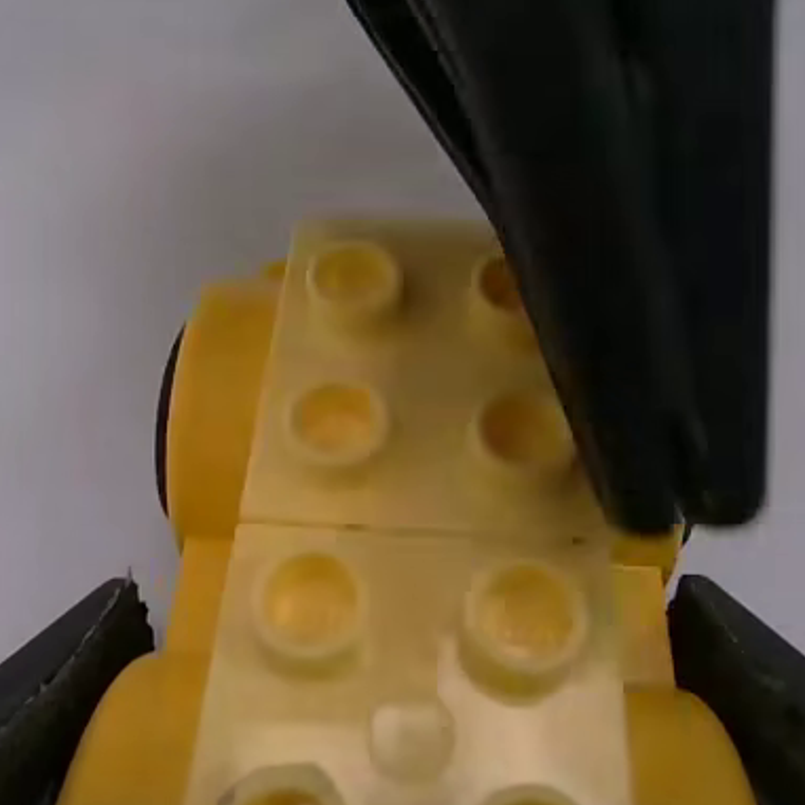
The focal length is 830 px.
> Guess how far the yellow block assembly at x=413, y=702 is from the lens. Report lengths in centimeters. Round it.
6 cm.
